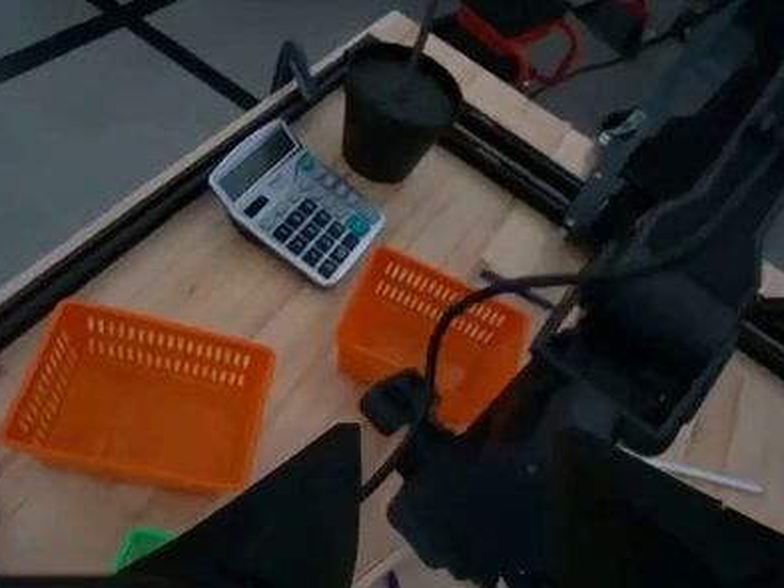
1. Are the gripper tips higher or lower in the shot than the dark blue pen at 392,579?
higher
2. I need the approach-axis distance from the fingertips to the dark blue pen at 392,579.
about 29.4 cm
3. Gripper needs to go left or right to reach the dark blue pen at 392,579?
left
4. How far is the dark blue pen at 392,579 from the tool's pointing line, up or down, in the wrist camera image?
down 26.8 cm
